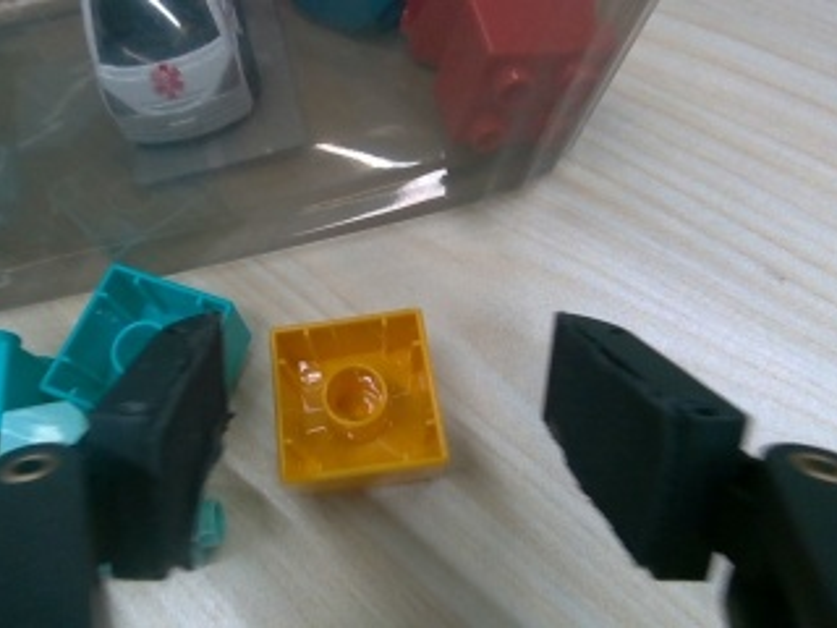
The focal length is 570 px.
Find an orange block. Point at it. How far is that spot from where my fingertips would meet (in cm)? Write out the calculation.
Where the fingertips would meet: pixel (383, 346), depth ≈ 11.2 cm
Orange block: pixel (357, 409), depth ≈ 11.8 cm
Forward = object depth - fingertip depth = 11.8 - 11.2 = 0.6 cm
Right of the fingertips ≈ -0.5 cm
Down from the fingertips ≈ 1.3 cm
Total distance = √(forward² + right² + down²) = √(0.6² + (-0.5)² + 1.3²) = 1.5 cm
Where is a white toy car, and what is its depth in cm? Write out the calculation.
Location: (176, 71)
Edge pixels: (95, 71), (257, 71)
Apparent size = 257 - 95 = 162 px
Real size ≈ 4.3 cm
Distance from the camera = focal length · real size / apparent size = 570 · 4.3 / 162 = 15.1 cm
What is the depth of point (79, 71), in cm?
18.9
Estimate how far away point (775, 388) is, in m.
0.13
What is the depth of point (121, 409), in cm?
6.8
